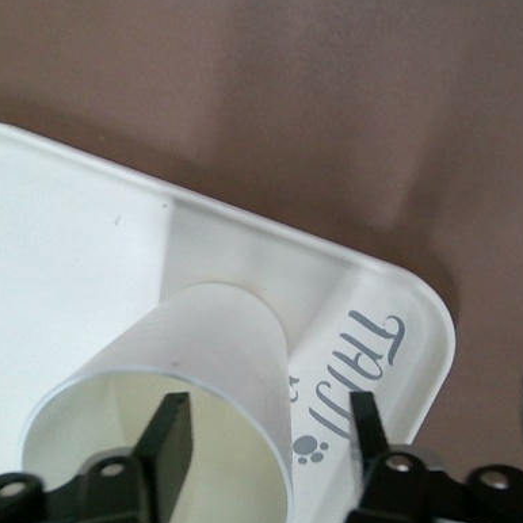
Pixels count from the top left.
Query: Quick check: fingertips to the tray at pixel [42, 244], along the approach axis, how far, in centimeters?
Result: Estimated 6 cm.
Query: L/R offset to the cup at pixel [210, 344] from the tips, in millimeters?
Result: For the cup at pixel [210, 344]: 16 mm left.
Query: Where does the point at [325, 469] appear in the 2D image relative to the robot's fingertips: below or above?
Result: In the 2D image, the point at [325, 469] is below the robot's fingertips.
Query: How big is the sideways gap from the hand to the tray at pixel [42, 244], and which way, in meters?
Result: Close to 0.09 m left.
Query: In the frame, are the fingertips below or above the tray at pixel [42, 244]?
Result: In the frame, the fingertips are below the tray at pixel [42, 244].
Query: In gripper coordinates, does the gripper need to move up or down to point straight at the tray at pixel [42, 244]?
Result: It's up in the gripper's frame.
